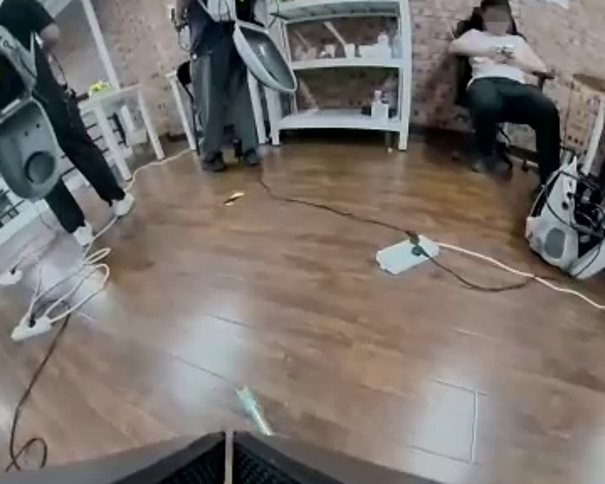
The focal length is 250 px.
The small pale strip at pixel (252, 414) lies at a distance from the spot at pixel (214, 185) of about 1278 mm.
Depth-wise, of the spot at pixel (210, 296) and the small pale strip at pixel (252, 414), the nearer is the small pale strip at pixel (252, 414).
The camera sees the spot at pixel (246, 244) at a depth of 920 mm.
